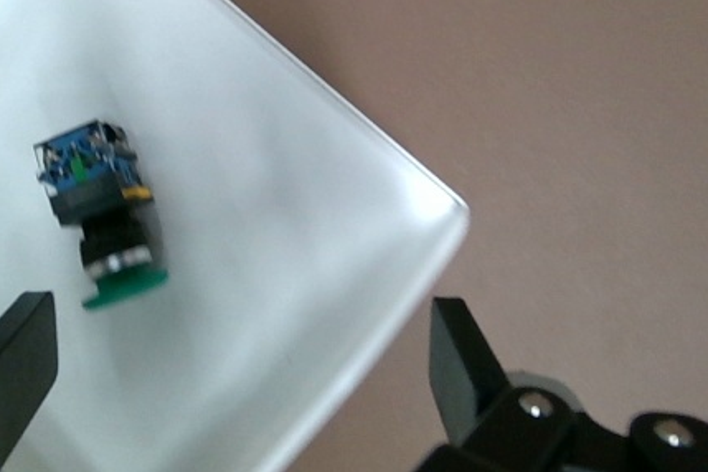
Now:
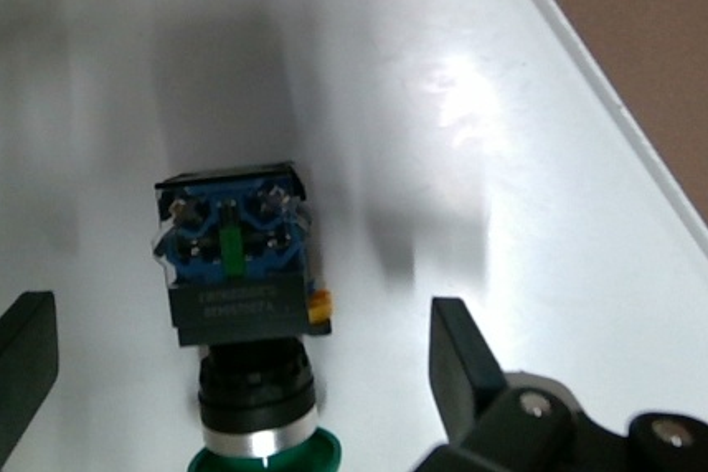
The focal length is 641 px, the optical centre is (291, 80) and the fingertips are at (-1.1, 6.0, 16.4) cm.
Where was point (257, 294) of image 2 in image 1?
[93, 188]
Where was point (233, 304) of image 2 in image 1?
[82, 196]
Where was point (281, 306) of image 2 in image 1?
[107, 191]
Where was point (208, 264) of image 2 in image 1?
[67, 179]
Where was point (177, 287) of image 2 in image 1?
[53, 195]
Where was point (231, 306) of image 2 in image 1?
[81, 197]
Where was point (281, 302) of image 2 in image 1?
[107, 189]
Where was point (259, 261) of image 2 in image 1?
[92, 171]
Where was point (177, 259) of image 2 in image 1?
[51, 181]
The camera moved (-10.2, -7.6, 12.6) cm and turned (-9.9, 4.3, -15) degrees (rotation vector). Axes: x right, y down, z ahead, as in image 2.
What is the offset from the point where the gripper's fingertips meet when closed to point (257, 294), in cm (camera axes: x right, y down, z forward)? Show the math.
In image 1: (93, 188)
Lens distortion: small
Corrected for the turn = (93, 188) rotated by (9.9, -4.3, 15) degrees = (34, 17)
Shift in y = 17 - 294 = -277 px
Pixels from centre = 17 - 80 = -63 px
Depth = (focal length × move down - pixels from centre × move ahead) / shift = (641 × (-7.6) - (-63) × 12.6) / (-277) = (-4871.6 - (-793.8)) / (-277) = -4077.8 / (-277) = 14.7 cm
Right of the camera = (x - centre x) × depth / focal length = (257 - 291) × 14.7 / 641 = -0.8 cm
Down from the camera = (y - centre y) × depth / focal length = (294 - 80) × 14.7 / 641 = 4.9 cm
From the fingertips = (right, down, depth) - fingertips = (-0.8, 4.9, 14.7) - (-1.1, 6.0, 16.4) = (0.3, -1.1, -1.7) cm
Would closing now pinch that exact spot? maybe
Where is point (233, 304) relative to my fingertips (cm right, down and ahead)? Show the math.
In image 1: (82, 196)
Lens distortion: small
Corrected for the turn = (82, 196) rotated by (9.9, -4.3, 15) degrees = (21, 22)
Shift in y = 22 - 304 = -282 px
Pixels from centre = 22 - 80 = -58 px
Depth = (focal length × move down - pixels from centre × move ahead) / shift = (641 × (-7.6) - (-58) × 12.6) / (-282) = (-4871.6 - (-730.8)) / (-282) = -4140.8 / (-282) = 14.7 cm
Right of the camera = (x - centre x) × depth / focal length = (233 - 291) × 14.7 / 641 = -1.3 cm
Down from the camera = (y - centre y) × depth / focal length = (304 - 80) × 14.7 / 641 = 5.1 cm
From the fingertips = (right, down, depth) - fingertips = (-1.3, 5.1, 14.7) - (-1.1, 6.0, 16.4) = (-0.2, -0.9, -1.7) cm
Would closing now pinch that exact spot? yes
